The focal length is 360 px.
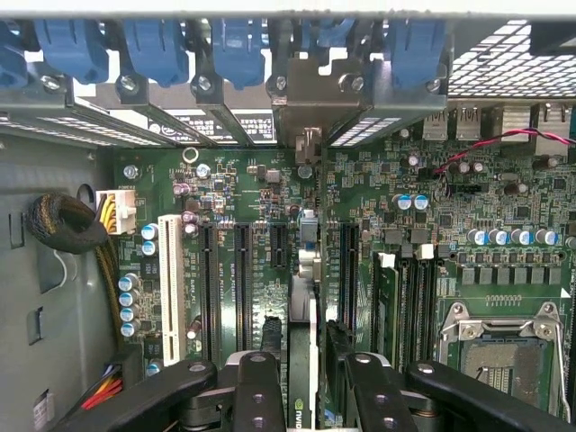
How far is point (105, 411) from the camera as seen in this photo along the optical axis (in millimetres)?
77

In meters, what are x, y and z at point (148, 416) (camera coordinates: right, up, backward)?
(-0.031, -0.044, -0.079)

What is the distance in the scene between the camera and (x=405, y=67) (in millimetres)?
84

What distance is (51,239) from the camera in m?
0.143

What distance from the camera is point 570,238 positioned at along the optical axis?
0.208m

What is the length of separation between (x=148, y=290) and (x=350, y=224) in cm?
12.4

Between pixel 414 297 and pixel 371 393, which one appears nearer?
pixel 371 393

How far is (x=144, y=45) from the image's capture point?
0.258 ft

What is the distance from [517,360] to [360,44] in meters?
0.219

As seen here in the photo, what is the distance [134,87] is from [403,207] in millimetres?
151

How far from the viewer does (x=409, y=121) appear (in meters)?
0.116

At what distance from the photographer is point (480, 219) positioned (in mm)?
207

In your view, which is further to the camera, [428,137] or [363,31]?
[428,137]

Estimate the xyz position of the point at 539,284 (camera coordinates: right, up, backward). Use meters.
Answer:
(0.152, -0.039, -0.211)

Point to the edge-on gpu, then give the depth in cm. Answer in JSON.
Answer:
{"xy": [308, 297], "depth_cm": 14.3}

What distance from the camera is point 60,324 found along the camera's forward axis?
0.549 ft

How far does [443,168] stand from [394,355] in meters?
0.110

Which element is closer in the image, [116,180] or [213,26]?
[213,26]
